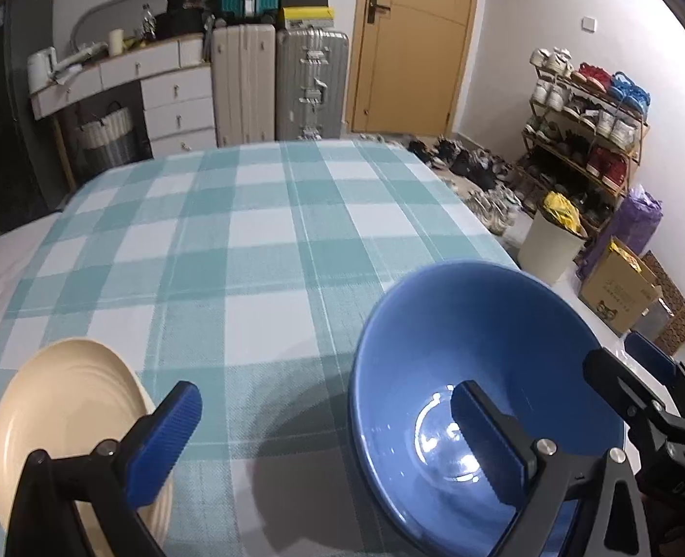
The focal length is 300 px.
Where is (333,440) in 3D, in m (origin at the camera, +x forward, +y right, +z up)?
(0.185, -0.005, -0.112)

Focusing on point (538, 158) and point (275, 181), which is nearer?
point (275, 181)

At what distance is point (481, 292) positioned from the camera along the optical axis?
0.176 m

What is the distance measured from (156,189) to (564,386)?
561mm

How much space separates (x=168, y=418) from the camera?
7.6cm

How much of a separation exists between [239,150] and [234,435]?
0.509 meters

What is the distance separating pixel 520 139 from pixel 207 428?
2.229m

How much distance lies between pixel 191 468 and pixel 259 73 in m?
1.483

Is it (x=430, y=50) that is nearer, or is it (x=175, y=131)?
(x=175, y=131)

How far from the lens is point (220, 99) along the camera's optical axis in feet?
3.755

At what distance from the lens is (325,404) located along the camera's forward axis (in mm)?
204

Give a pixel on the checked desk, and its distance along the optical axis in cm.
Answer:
(242, 245), 31.7 cm

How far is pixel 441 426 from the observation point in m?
0.171

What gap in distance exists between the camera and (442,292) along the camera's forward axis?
0.169 meters

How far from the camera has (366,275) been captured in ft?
1.001

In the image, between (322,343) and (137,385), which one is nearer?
(137,385)

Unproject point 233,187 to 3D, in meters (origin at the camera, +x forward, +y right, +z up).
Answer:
(0.409, -0.161, 0.137)

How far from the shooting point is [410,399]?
0.171 m
